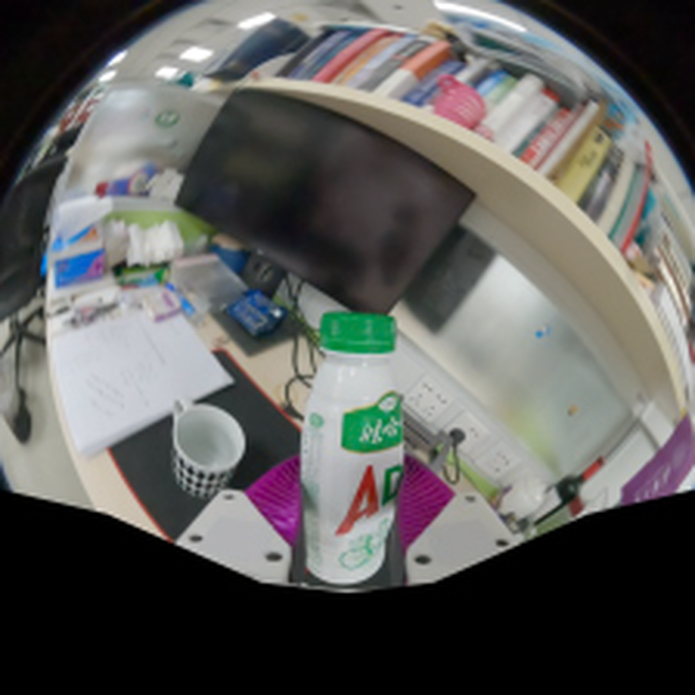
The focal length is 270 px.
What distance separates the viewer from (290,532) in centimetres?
7.3

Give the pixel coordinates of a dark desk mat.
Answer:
(162, 473)

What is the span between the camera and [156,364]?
0.344 meters

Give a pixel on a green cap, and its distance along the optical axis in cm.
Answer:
(361, 330), 10.4 cm

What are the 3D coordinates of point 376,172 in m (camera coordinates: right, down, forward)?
(0.048, -0.303, 0.401)

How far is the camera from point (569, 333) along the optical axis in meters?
0.423

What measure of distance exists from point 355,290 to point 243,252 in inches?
12.18

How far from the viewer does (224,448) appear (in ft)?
0.944

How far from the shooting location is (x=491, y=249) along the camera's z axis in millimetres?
461

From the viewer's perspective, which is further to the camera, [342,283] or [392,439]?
[342,283]

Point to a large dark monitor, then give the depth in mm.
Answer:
[336,193], 431 mm

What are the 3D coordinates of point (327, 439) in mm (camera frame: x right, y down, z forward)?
(-9, 37, 102)

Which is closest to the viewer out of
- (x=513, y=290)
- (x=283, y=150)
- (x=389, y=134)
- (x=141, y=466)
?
(x=141, y=466)

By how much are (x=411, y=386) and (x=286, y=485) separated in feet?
1.627

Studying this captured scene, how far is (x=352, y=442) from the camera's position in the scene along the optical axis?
100mm

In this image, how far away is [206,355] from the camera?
1.396 ft

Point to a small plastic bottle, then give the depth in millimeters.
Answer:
[355,445], 100 millimeters

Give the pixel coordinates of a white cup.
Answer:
(203, 445)

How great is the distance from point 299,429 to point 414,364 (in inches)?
10.82

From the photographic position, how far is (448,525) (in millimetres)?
72

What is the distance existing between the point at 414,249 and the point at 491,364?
287 mm

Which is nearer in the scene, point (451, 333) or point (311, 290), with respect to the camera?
point (451, 333)

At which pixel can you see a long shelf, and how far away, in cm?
(529, 181), 20.7 cm
